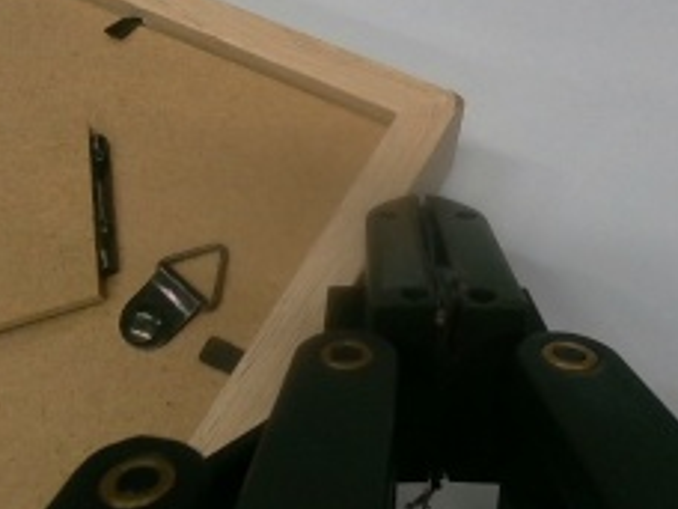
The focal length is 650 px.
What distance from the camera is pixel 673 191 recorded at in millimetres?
139

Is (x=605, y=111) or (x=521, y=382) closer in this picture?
(x=521, y=382)

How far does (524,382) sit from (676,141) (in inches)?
4.05

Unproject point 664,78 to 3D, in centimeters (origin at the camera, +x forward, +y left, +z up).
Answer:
(15.2, -7.9, 4.2)

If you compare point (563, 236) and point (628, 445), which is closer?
point (628, 445)

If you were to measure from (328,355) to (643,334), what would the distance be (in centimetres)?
8.2

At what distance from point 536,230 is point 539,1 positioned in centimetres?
6.8

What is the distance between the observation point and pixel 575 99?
0.150 m

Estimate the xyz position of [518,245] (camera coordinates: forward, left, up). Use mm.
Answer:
(135, -38, 2)

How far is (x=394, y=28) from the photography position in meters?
0.162

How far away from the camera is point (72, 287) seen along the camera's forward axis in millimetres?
97

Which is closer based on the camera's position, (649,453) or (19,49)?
(649,453)

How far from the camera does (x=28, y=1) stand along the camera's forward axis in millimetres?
143

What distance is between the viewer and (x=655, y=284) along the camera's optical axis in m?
0.130

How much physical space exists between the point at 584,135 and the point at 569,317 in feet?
0.147

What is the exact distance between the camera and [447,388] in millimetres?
77

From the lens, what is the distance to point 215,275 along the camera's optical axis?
0.099 meters
